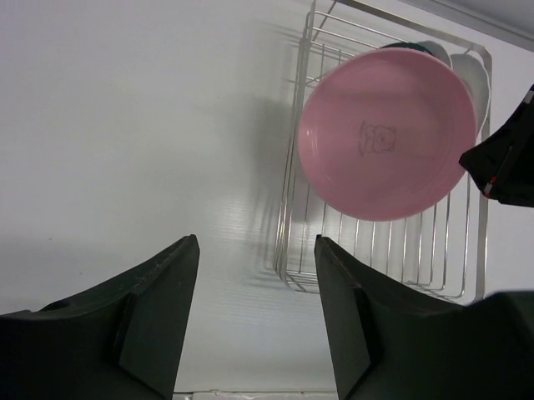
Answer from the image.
From the jaws, the white plate located at [468, 67] is off to the right as seen in the photo.
The gripper is, relative to the pink plate located at [388, 127] in this image, on the left.
